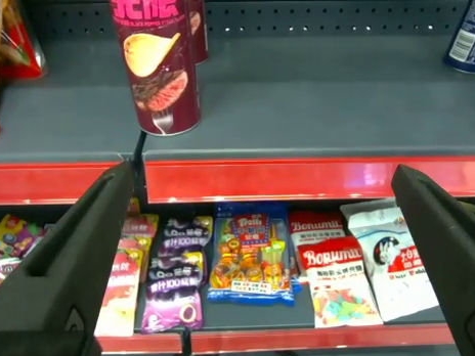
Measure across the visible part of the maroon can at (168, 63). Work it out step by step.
Physical size: about 5.8 cm
Endpoints: (127, 69), (193, 61)
Size in the image = sqrt((193 - 127)^2 + (69 - 61)^2) = 66 px
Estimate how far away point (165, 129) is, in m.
0.323
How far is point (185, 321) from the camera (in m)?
0.611
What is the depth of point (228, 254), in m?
0.684
